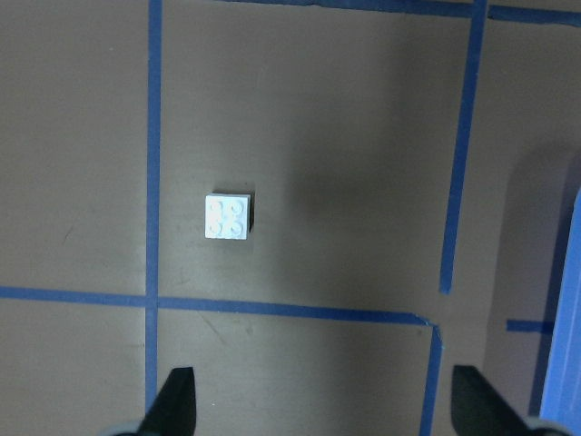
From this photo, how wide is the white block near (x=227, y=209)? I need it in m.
about 0.033 m
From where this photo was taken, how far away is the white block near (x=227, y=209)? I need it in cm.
about 32.1 cm
